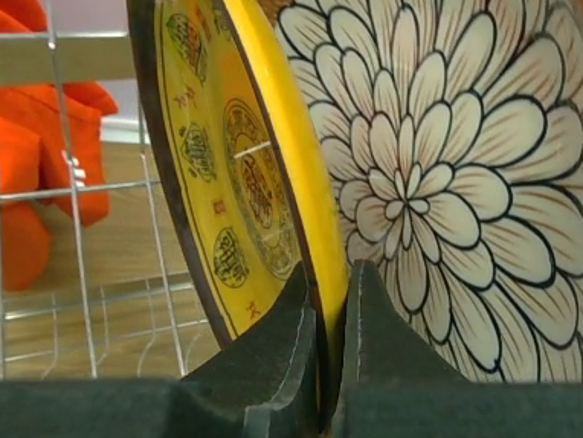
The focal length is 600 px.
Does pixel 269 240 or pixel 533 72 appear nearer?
pixel 533 72

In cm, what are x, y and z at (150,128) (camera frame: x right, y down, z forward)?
(-5.3, -3.4, 23.4)

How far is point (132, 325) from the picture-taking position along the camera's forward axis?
577mm

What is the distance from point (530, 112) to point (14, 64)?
0.215m

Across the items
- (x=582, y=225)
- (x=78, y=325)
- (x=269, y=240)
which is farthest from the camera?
(x=78, y=325)

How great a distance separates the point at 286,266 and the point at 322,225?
0.085m

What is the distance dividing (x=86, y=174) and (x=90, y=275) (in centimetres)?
15.1

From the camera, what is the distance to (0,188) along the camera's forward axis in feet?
0.995

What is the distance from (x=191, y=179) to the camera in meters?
0.233

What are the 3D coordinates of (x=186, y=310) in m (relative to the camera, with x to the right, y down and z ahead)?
(-0.099, 0.088, 0.595)

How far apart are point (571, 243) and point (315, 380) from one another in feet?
0.223

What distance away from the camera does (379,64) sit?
0.647 feet

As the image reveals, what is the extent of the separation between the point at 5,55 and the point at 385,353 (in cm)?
23.1

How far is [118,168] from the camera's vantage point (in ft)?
2.073

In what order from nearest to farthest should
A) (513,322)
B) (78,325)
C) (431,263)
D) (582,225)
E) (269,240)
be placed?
1. (582,225)
2. (513,322)
3. (431,263)
4. (269,240)
5. (78,325)

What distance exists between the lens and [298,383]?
3.04 inches

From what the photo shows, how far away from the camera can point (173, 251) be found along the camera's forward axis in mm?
613

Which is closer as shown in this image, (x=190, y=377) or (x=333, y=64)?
(x=190, y=377)

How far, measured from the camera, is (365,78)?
0.675ft

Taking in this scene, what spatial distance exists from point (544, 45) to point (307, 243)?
7.0 centimetres

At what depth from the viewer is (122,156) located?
2.109 feet

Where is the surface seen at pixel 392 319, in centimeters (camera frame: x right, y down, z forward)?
(1.7, 1.7, 10.2)

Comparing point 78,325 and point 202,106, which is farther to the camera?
point 78,325
